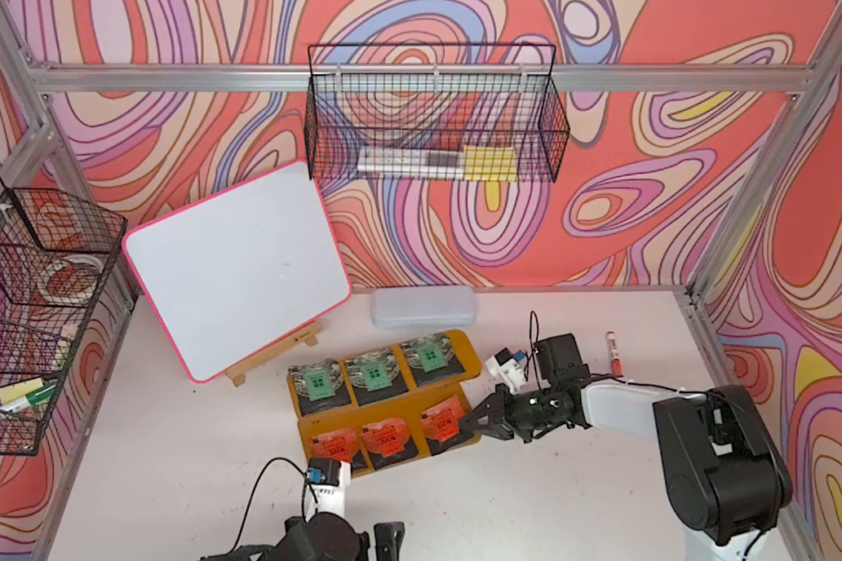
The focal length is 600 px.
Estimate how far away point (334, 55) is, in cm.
91.5
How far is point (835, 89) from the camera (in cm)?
89.7
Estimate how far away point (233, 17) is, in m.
0.86
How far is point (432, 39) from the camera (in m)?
0.90
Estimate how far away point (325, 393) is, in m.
0.89
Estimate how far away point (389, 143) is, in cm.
102.0
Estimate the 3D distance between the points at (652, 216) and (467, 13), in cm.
53.0
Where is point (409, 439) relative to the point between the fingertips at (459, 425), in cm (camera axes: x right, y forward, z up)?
-8.2, 1.6, -2.6
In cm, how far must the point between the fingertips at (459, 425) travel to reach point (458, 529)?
16.5
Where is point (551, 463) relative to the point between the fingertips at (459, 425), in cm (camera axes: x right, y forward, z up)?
15.3, 0.8, -6.4
